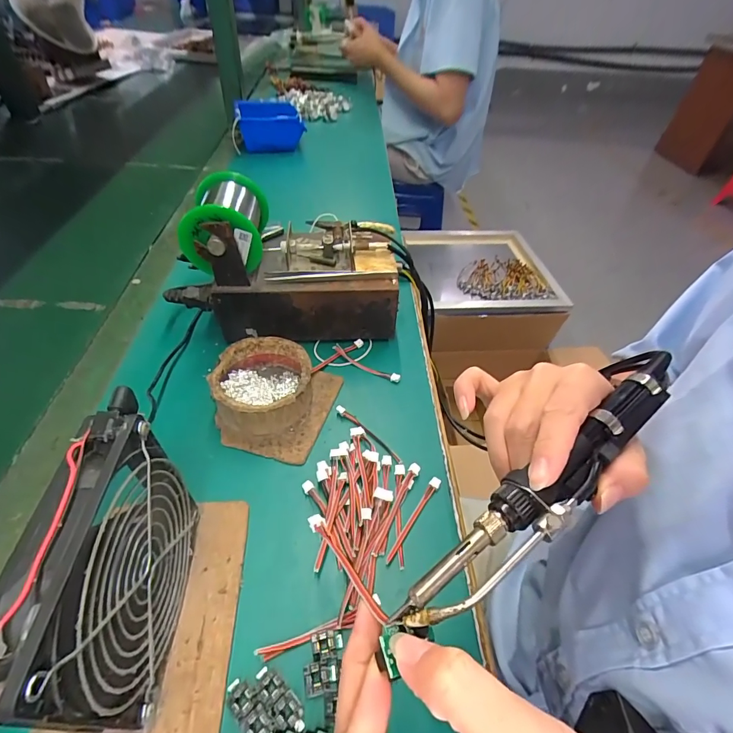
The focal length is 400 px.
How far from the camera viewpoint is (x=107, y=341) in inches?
16.05

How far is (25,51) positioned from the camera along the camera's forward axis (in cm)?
100.9

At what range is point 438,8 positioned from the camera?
103.2 centimetres

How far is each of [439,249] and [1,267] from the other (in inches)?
48.30

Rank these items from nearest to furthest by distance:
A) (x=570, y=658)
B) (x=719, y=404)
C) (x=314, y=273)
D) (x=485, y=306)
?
(x=719, y=404), (x=570, y=658), (x=314, y=273), (x=485, y=306)

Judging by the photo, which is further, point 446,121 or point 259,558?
point 446,121

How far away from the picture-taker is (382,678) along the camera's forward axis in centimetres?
14.7

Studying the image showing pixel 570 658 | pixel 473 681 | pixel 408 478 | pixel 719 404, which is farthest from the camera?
pixel 408 478

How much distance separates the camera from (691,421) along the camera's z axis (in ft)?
0.742

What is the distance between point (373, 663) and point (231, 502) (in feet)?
0.596

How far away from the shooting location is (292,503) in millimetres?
302

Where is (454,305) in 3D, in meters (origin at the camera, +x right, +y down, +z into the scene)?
(0.241, -0.168, 1.086)

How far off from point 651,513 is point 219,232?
35.7 cm

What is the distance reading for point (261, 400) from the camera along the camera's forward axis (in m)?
0.356

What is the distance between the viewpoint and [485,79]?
3.704 ft

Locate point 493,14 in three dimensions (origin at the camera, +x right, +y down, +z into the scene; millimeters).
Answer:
(328, -908, 1025)

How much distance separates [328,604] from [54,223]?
44.15 inches

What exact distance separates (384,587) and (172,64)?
5.792 feet

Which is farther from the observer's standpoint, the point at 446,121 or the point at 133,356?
the point at 446,121

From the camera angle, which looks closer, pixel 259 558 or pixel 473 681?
pixel 473 681

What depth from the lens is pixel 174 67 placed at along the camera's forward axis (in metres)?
1.380

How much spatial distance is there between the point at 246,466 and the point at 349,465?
0.273 feet

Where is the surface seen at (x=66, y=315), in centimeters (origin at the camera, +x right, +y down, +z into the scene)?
(-34.5, -5.8, 45.7)
